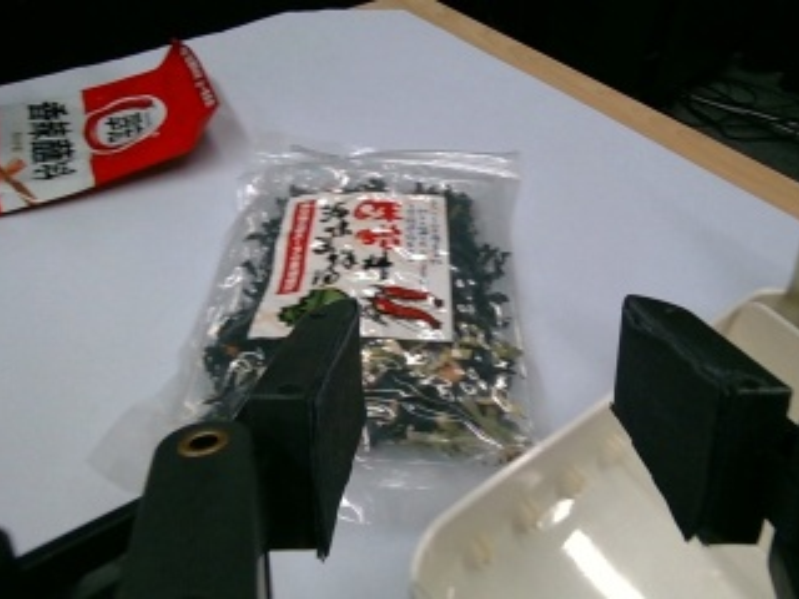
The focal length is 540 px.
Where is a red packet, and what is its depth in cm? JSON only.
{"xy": [13, 155], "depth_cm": 38.7}
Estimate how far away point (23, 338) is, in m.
0.294
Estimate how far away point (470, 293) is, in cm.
29.3
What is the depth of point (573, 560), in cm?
21.9
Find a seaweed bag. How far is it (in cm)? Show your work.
Location: (375, 228)
Edges: (212, 292), (513, 310)
Size in pixels = √((513 - 212)² + (310 - 292)²) = 302 px
Actual size ≈ 16.7 cm
Depth = focal length · actual size / size in pixels = 540 · 16.7 / 302 = 29.9 cm
